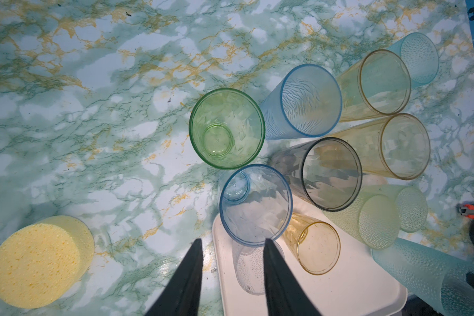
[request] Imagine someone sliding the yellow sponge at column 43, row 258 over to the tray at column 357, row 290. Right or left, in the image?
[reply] right
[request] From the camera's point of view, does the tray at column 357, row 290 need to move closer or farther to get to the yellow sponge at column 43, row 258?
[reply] closer
